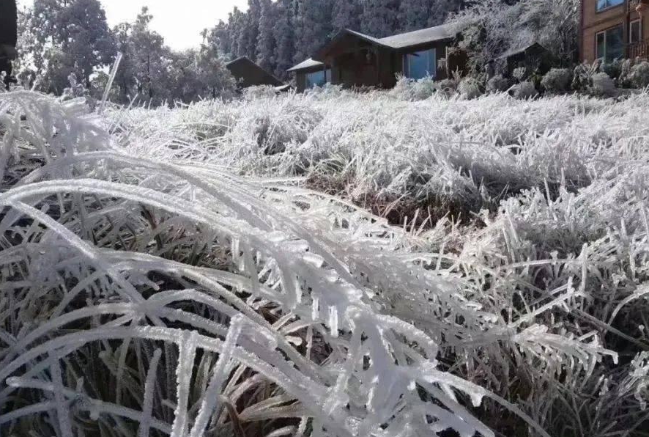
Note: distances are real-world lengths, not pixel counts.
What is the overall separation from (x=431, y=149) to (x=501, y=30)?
17353 millimetres

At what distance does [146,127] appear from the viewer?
7.62 feet

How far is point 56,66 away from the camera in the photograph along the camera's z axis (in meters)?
11.4

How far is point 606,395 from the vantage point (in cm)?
96

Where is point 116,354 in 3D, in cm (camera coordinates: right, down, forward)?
(-24, 16, 66)

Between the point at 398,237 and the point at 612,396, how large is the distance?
45 centimetres

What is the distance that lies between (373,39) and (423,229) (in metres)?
22.1

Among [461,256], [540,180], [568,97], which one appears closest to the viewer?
[461,256]

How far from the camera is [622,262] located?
128cm

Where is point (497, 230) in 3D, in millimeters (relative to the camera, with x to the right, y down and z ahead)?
(418, 29, 1373)

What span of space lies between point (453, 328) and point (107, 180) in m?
0.61

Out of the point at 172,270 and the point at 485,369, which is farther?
the point at 485,369

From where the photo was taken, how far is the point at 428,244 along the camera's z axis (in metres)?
1.27

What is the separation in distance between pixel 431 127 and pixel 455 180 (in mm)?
544

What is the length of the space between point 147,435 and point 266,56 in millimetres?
36864

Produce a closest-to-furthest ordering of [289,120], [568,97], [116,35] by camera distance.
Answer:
[289,120] < [568,97] < [116,35]

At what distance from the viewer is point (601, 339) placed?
1099 mm

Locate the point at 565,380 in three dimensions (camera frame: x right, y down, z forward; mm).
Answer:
(427, 287, 1013)

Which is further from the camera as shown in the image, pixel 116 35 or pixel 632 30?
pixel 116 35

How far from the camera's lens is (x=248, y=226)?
448mm

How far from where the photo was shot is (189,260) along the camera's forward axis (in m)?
0.88

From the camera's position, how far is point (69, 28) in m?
17.6

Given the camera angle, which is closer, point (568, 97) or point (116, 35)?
point (568, 97)
